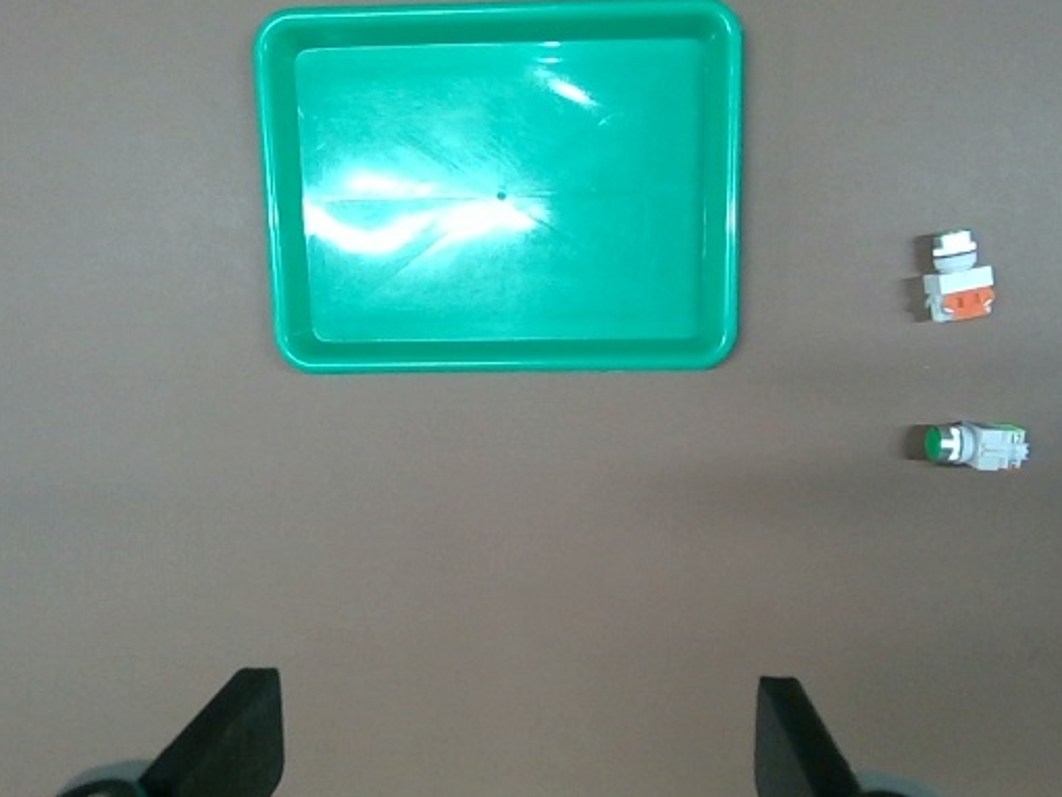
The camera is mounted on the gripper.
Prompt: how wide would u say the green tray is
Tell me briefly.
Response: Just about 337 millimetres.

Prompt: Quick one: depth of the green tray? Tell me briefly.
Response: Somewhere near 593 millimetres.

